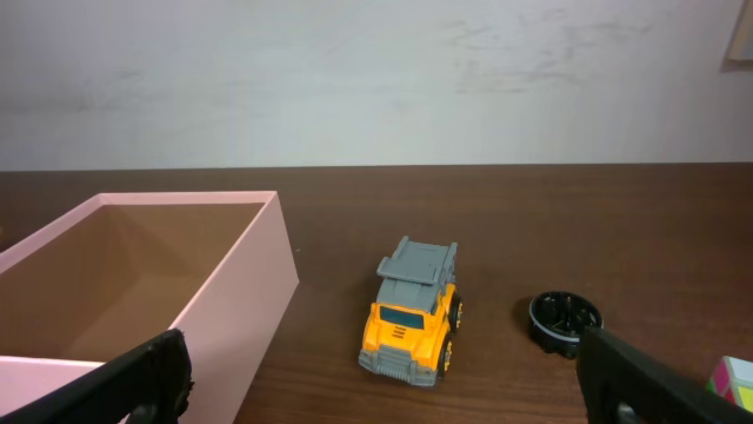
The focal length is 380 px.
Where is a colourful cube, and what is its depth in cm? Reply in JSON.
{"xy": [731, 382], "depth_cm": 20.1}
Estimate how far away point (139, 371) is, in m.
0.075
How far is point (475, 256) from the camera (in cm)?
40.1
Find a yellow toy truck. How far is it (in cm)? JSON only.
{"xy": [417, 307], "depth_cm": 25.8}
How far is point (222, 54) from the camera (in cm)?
60.2
